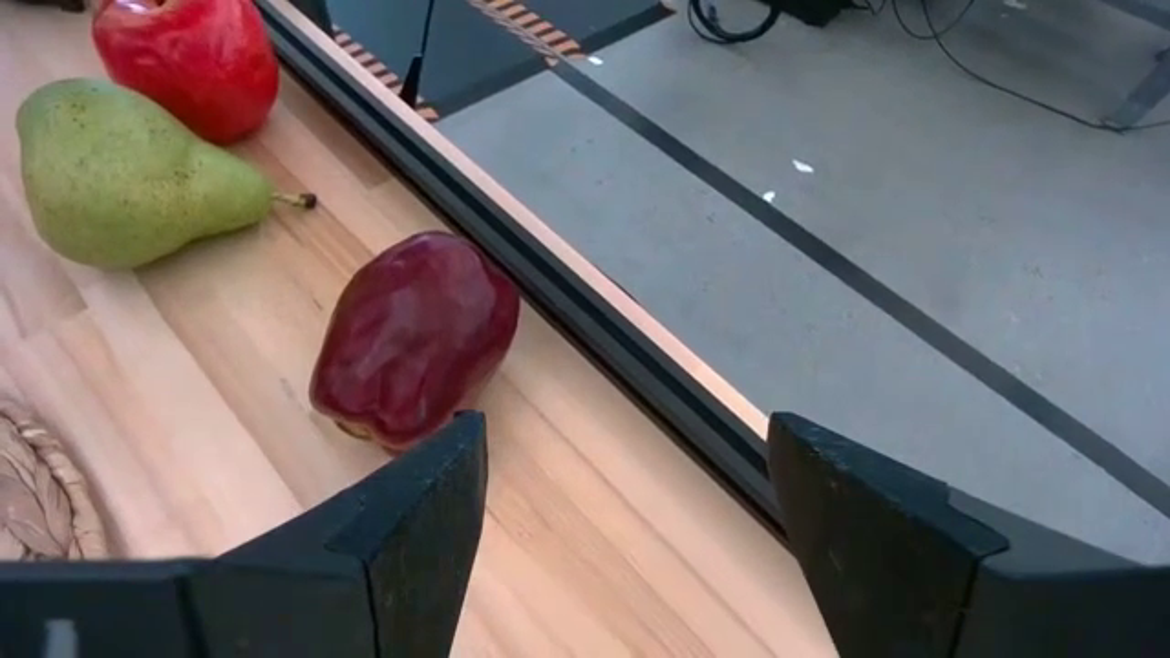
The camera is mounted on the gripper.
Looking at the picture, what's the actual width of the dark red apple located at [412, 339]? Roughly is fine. That'd be about 6cm.
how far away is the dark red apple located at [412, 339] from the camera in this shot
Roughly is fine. Depth: 21cm.
